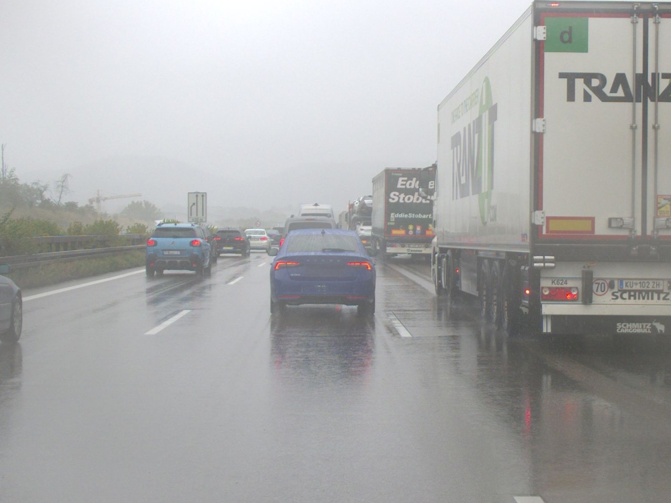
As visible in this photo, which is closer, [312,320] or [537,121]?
[537,121]

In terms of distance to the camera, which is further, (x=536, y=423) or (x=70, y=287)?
(x=70, y=287)

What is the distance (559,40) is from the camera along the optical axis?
55.3 feet

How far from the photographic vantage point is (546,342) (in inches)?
668

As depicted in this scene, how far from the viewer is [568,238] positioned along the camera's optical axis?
55.4 ft

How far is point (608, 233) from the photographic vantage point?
16881 millimetres

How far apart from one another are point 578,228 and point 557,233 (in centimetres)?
24

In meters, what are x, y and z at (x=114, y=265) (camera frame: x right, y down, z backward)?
(-6.74, 0.42, -45.79)

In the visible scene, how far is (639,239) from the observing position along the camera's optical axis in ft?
55.5

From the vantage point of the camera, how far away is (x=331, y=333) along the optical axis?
78.9ft

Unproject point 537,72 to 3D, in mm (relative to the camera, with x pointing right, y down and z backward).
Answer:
(2274, -2005, -16887)

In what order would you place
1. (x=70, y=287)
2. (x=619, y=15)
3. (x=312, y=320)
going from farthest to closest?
(x=70, y=287) > (x=312, y=320) > (x=619, y=15)

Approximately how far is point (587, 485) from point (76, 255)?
81.0ft

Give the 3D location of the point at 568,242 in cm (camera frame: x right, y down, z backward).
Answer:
(263, -11, -1695)

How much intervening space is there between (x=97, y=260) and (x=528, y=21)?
28505 millimetres

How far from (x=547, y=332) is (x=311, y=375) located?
7682 mm

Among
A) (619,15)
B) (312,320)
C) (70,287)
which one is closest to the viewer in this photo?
(619,15)

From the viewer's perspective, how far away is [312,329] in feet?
79.2

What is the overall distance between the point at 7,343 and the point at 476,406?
5308 mm

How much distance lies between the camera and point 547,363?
16955mm

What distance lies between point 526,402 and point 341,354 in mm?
7455

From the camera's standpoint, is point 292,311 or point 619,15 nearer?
point 619,15

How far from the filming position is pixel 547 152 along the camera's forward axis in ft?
55.5
